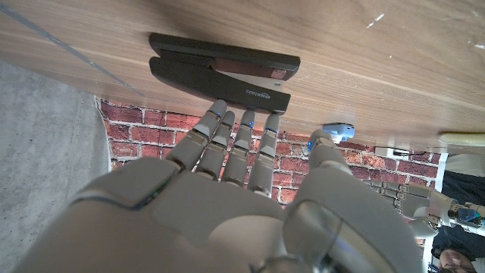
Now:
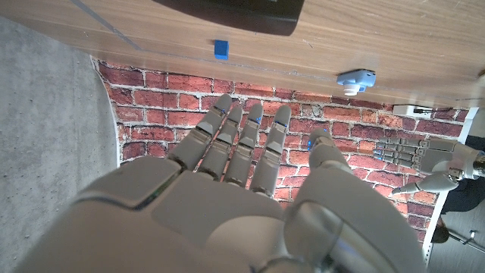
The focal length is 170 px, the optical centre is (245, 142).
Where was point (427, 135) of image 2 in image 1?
[407, 177]
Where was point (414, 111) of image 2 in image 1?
[394, 153]
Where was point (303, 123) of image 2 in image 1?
[293, 161]
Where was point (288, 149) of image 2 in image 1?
[279, 187]
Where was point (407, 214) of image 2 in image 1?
hidden
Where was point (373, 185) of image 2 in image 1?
hidden
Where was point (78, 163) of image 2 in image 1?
[65, 200]
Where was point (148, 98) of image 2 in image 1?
[144, 134]
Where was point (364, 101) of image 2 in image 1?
[349, 142]
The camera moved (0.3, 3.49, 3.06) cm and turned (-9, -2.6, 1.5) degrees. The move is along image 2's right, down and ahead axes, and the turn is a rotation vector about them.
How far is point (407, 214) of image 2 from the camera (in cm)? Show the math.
In image 1: hidden, so can't triangulate
Estimated depth: about 94.2 cm
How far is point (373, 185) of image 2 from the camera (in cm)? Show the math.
In image 1: hidden, so can't triangulate
Estimated depth: about 87.2 cm
